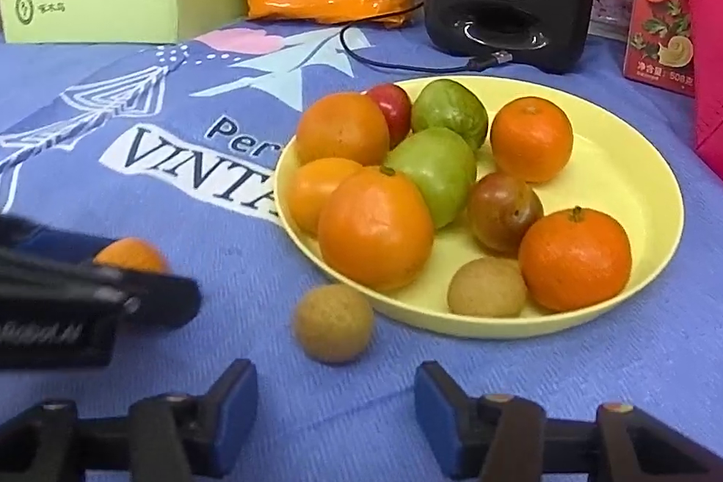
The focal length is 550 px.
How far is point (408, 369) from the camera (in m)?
0.17
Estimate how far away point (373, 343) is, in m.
0.18
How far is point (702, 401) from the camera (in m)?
0.15
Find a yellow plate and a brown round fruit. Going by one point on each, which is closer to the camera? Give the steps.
Yellow plate: at (643, 203), depth ≈ 22.4 cm
Brown round fruit: at (334, 322), depth ≈ 16.5 cm
Compare the depths: 16.5 < 22.4
Closer: brown round fruit
